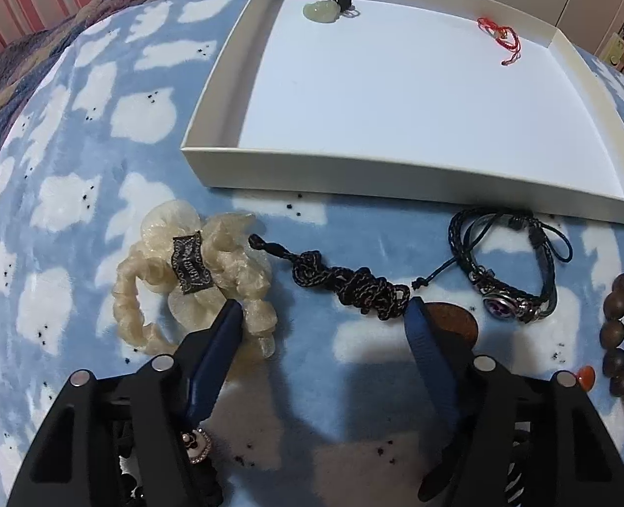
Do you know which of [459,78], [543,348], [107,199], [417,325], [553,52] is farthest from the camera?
[553,52]

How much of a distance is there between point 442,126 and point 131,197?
19.5 centimetres

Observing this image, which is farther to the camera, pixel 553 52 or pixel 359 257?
pixel 553 52

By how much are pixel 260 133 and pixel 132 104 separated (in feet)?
0.36

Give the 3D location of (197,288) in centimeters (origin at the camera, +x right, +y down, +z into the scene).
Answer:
(-4.8, 1.5, 12.0)

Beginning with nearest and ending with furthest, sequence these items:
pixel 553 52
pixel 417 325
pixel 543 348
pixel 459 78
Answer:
1. pixel 417 325
2. pixel 543 348
3. pixel 459 78
4. pixel 553 52

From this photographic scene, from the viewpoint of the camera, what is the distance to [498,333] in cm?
12.8

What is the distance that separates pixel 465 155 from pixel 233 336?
16.0cm

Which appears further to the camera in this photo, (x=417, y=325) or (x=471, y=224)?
(x=471, y=224)

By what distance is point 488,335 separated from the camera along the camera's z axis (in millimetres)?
128

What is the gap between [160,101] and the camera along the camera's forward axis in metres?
0.17

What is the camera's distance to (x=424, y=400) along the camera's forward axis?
120mm

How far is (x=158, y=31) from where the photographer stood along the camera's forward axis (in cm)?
20.8

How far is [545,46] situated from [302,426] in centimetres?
43.2

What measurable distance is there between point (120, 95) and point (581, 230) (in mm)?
354

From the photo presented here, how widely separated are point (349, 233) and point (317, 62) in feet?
0.43

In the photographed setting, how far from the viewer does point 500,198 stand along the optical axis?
134 millimetres

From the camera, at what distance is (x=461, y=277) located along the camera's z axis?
13.8 centimetres

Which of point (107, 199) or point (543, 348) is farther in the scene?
point (107, 199)

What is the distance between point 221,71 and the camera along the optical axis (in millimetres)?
146

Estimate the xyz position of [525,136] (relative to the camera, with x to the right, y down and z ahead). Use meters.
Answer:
(0.154, -0.081, 0.167)

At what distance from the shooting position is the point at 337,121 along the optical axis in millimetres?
167

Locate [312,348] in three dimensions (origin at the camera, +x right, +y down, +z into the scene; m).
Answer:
(0.000, 0.042, 0.129)
